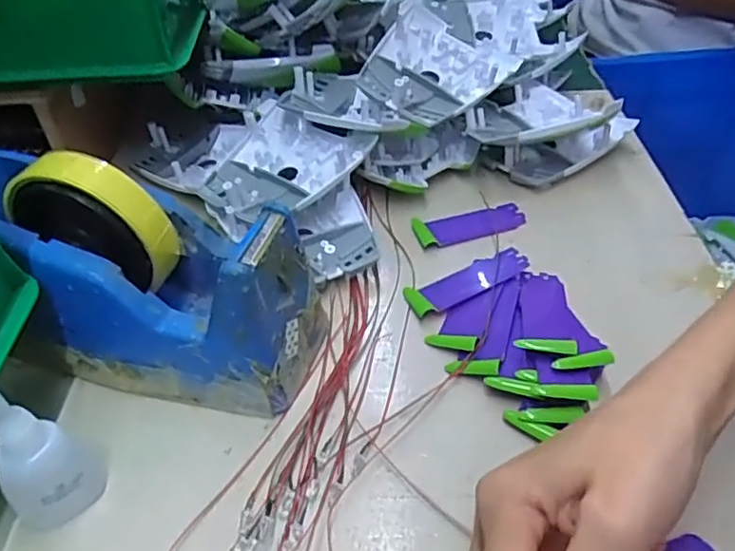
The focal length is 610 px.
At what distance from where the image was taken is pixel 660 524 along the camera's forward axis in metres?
0.199

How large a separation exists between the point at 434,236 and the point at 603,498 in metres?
0.237

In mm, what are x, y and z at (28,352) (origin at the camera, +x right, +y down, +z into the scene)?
(-194, 44, 355)

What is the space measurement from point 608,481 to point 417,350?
6.14 inches

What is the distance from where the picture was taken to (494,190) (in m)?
0.457

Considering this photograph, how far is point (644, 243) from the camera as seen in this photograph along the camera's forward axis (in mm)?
405

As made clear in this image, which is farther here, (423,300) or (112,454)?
(423,300)

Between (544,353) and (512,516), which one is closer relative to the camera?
(512,516)

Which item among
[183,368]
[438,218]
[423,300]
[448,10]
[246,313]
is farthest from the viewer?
[448,10]

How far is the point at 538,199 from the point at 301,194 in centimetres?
17.1

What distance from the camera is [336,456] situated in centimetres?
29.6

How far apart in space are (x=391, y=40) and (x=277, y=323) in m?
0.264

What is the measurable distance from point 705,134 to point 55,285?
2.448 ft

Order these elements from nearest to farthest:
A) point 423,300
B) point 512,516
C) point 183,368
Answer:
1. point 512,516
2. point 183,368
3. point 423,300

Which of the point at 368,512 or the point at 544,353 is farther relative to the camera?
the point at 544,353

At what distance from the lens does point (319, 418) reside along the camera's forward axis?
0.315 meters

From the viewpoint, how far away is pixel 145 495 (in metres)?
0.290

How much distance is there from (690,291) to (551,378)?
0.125m

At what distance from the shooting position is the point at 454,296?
37.2 centimetres

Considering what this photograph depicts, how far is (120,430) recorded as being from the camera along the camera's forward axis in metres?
0.316

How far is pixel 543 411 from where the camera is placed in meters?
0.306

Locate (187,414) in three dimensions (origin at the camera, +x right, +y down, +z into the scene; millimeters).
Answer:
(-94, 73, 322)

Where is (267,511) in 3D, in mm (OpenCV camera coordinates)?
(-45, 107, 278)
